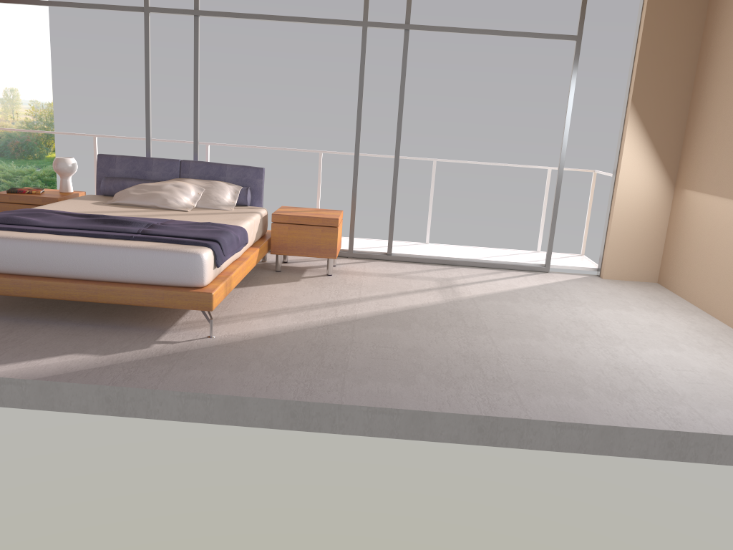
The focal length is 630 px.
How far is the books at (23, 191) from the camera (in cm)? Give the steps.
Endpoints: (6, 190), (44, 191)
Real size: about 37.1 cm
Apparent size = sqrt((44 - 6)^2 + (191 - 190)^2) = 38 px
Distance from the camera = focal length * real size / apparent size = 630 * 37.1 / 38 = 615.1 cm
